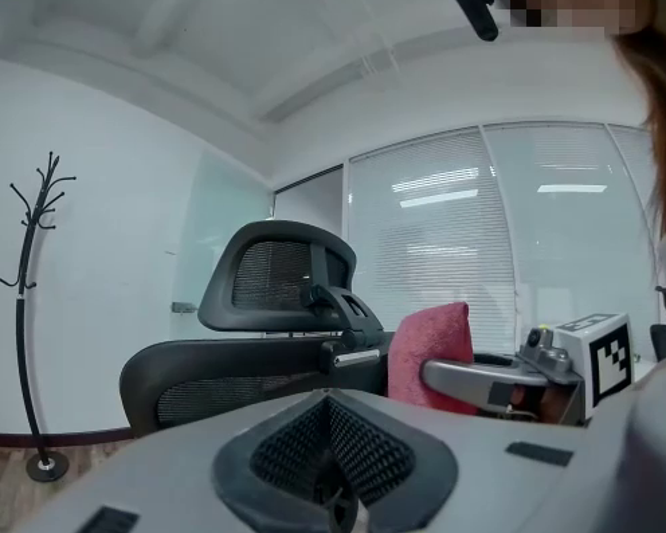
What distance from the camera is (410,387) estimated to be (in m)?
0.16

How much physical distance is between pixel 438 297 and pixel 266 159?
2359mm

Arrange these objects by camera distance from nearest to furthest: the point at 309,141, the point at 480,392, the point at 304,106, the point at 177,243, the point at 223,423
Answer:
the point at 223,423
the point at 480,392
the point at 177,243
the point at 309,141
the point at 304,106

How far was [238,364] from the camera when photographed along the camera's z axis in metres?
0.17

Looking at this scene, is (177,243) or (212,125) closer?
(177,243)

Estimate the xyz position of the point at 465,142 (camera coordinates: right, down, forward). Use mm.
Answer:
(968, -921, 1247)

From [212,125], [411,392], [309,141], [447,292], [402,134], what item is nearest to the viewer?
[411,392]

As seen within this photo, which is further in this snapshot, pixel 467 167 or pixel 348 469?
pixel 467 167

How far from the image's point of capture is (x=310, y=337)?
0.23 meters

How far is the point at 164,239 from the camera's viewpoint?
4.034 feet

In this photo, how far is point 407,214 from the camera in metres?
1.39

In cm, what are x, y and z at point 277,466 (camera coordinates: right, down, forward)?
(-2.2, 8.1, 5.8)

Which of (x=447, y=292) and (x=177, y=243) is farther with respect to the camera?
(x=177, y=243)

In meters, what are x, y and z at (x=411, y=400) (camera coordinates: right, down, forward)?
(0.073, 0.120, 0.155)

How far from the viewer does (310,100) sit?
2209 millimetres

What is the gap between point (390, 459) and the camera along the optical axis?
0.185 ft

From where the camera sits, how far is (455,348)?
0.16 meters

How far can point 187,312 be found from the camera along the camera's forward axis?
1296mm

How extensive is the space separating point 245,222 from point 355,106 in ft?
5.41

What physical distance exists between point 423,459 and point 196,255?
1787 mm

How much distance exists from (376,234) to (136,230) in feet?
5.67

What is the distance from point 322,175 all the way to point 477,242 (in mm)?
1488

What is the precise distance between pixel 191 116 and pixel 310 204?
1495 millimetres
